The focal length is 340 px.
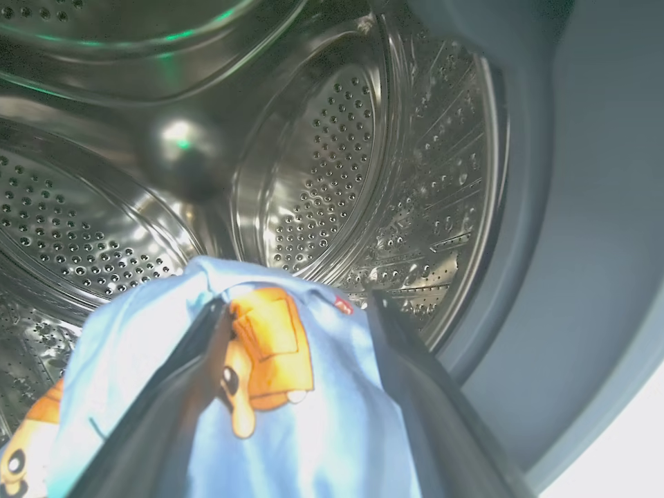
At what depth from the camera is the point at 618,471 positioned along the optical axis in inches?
6.26

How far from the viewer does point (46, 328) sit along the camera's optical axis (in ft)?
1.175

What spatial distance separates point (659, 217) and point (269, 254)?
0.401 m

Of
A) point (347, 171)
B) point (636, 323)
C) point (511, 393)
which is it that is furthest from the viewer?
point (347, 171)

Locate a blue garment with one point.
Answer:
[309, 429]

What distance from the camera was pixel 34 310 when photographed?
1.191 ft

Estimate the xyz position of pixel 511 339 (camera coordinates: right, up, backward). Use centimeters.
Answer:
(7.0, -3.6, -13.8)

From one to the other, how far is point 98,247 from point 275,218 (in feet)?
0.705

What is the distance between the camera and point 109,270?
0.403 metres

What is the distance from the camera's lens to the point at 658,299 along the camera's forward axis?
90 millimetres

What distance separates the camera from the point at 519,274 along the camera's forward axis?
5.09 inches

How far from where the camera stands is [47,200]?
0.344 meters

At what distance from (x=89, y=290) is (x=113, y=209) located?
4.61 inches

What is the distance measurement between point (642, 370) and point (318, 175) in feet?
1.181

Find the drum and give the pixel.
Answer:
[75, 208]

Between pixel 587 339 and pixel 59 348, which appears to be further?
pixel 59 348

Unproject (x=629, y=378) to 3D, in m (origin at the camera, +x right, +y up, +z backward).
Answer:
(0.090, -0.039, -0.106)

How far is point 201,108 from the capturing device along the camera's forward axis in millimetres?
338

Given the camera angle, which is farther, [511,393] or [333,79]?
[333,79]
